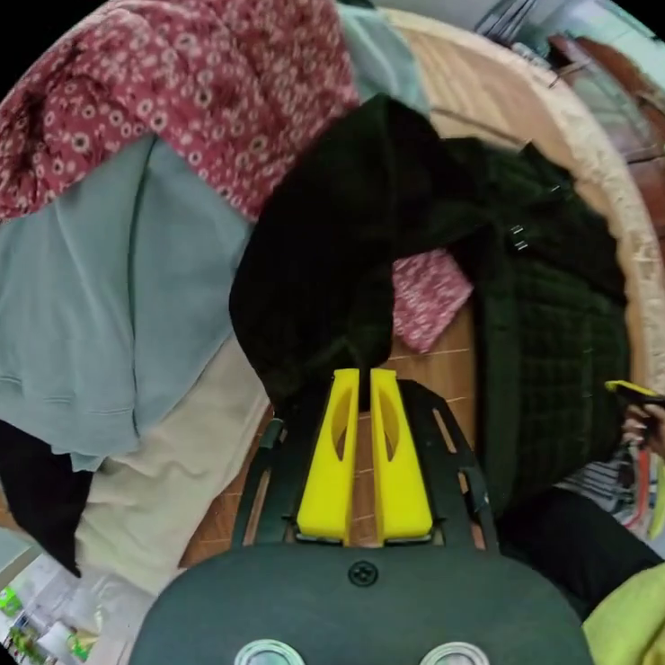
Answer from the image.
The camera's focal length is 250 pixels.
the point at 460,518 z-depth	5.0 centimetres.
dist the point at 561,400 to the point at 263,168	48.0 centimetres.
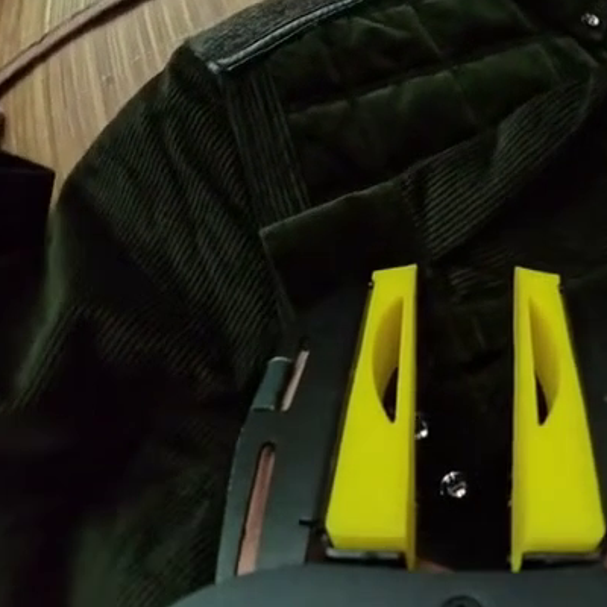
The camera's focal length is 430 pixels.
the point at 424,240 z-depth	14.7 centimetres.
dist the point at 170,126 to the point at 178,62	3.0 centimetres.
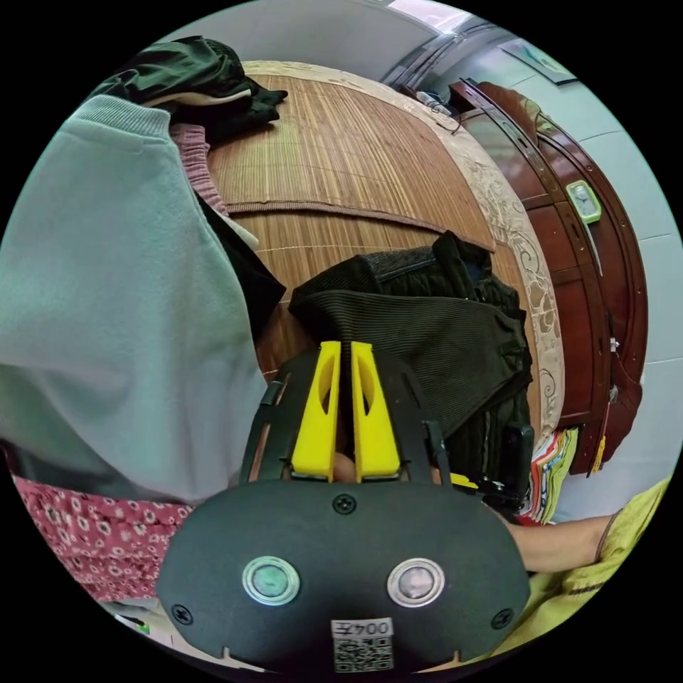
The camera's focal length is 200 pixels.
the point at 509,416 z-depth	33.4 centimetres.
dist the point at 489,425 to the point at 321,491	36.7 centimetres.
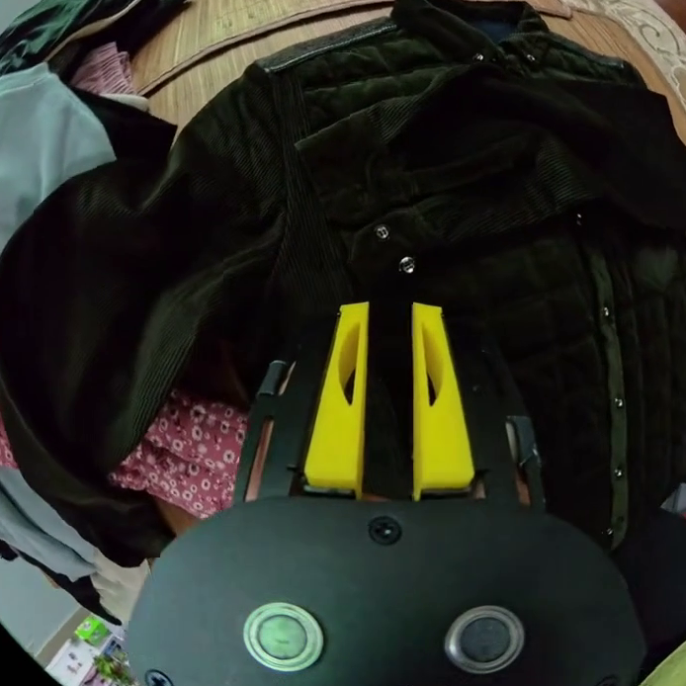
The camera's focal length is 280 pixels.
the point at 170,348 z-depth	14.5 centimetres.
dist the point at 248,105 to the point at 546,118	23.2 centimetres.
